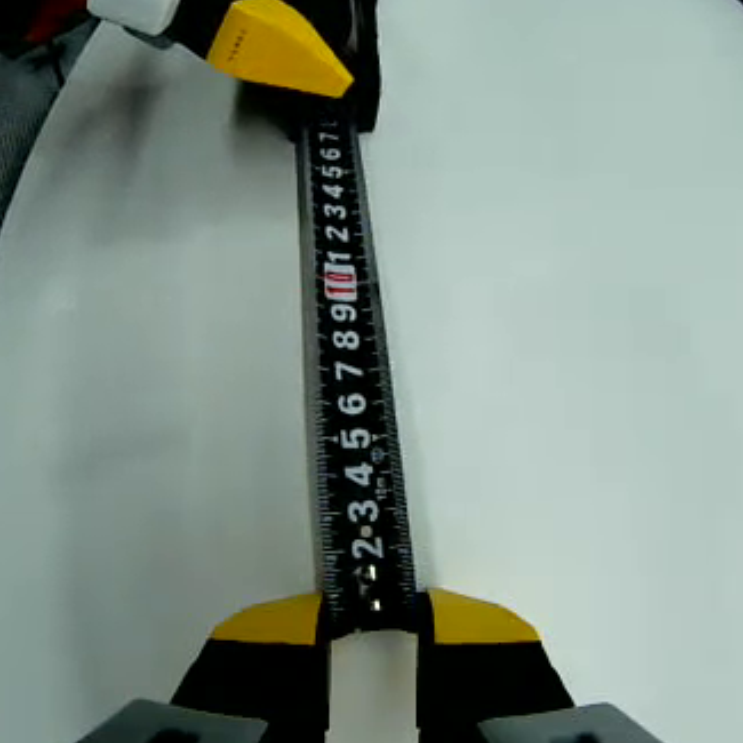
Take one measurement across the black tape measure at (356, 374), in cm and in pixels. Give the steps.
Real size ≈ 2.0 cm
Endpoints: (309, 379), (386, 372)
Size in pixels = sqrt((386 - 309)^2 + (379 - 372)^2) = 77 px
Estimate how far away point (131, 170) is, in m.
0.191
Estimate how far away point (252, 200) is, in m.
0.177
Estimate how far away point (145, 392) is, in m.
0.150
